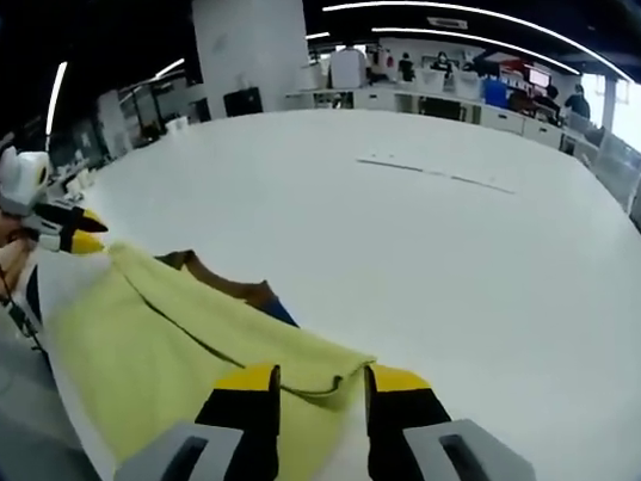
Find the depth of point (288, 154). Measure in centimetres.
Point (288, 154) sits about 52.7 centimetres away.
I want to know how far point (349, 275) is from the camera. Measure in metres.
Around 0.226 metres.
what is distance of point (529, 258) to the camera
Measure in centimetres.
21.2 centimetres from the camera.
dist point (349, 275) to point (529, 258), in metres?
Estimated: 0.209 metres.
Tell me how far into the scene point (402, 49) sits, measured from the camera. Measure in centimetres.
Its depth is about 443.8 centimetres.
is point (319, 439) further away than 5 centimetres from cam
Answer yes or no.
yes
